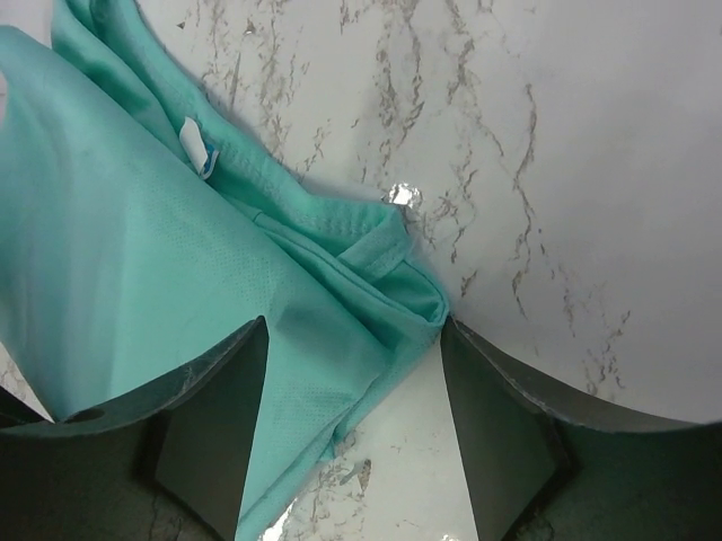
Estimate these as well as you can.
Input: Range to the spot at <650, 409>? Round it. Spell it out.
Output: thirteen centimetres
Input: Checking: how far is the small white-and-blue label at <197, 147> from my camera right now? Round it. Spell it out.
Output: eighteen centimetres
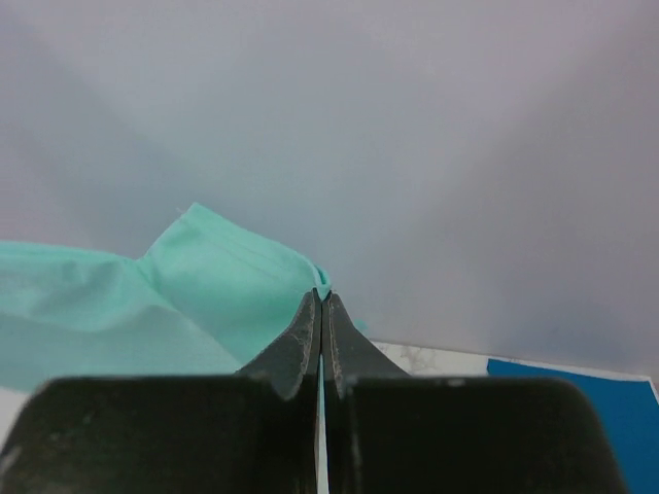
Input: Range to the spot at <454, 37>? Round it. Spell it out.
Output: thirty-six centimetres
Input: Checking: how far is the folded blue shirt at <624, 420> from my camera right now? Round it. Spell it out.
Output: fifty-three centimetres
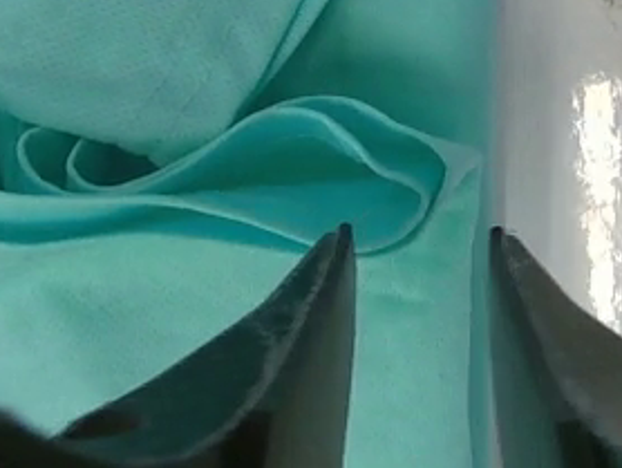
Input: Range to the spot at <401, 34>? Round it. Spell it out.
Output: eighteen centimetres
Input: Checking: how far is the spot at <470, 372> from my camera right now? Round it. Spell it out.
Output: twenty centimetres
